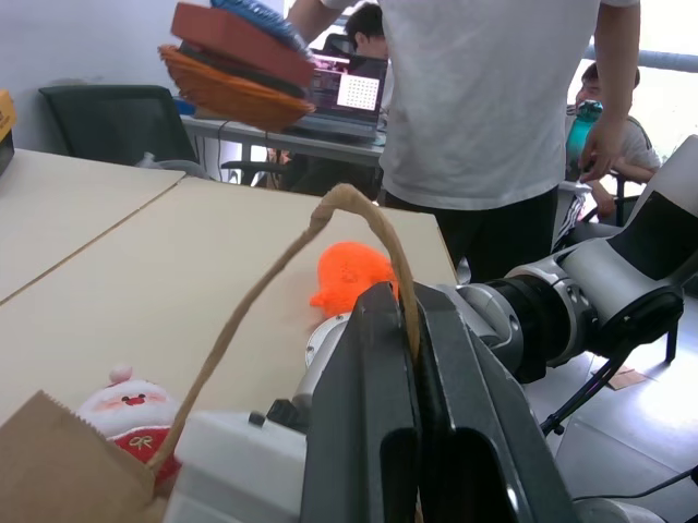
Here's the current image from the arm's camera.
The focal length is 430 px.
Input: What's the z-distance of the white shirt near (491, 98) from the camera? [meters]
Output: 0.790 m
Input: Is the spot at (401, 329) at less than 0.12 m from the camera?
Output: yes
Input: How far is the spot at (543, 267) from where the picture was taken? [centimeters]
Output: 29.4 cm
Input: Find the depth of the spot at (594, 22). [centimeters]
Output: 75.3 cm
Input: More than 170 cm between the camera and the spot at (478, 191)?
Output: no
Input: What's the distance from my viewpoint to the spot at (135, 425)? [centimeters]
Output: 24.9 cm
